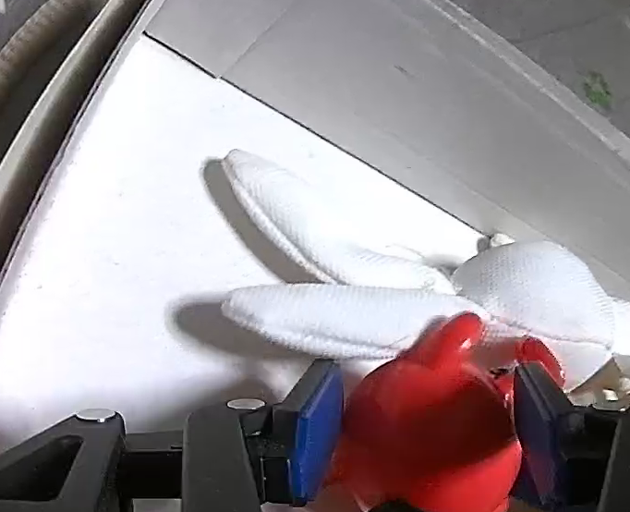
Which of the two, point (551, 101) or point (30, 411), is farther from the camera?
point (551, 101)

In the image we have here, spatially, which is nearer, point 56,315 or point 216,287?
point 56,315

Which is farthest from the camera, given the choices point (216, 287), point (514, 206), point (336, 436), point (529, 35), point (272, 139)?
point (529, 35)

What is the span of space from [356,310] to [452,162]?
0.253 ft

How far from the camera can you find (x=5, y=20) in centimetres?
18.1

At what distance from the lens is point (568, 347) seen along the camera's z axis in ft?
0.648

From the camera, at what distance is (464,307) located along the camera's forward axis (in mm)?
190

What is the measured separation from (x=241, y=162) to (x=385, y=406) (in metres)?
0.082

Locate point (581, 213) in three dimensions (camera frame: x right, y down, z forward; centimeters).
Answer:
(9.7, -1.5, 23.8)

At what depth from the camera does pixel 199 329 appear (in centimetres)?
18.3

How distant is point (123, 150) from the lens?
0.617ft

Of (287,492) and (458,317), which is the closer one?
(287,492)

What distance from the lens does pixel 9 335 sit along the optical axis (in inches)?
6.07

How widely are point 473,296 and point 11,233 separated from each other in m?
0.137

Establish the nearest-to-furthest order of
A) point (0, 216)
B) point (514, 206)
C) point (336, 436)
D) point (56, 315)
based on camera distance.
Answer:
1. point (0, 216)
2. point (336, 436)
3. point (56, 315)
4. point (514, 206)

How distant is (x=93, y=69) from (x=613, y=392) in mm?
202

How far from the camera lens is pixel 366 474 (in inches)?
5.95

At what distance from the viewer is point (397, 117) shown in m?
0.215

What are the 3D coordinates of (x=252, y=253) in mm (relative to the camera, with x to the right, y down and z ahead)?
(-18, -1, 199)

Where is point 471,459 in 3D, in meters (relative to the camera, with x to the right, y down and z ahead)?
(0.033, 0.046, 0.145)

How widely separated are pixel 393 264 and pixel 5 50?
0.428 ft

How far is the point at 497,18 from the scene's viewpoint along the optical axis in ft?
1.090

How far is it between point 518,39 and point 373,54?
0.177 meters
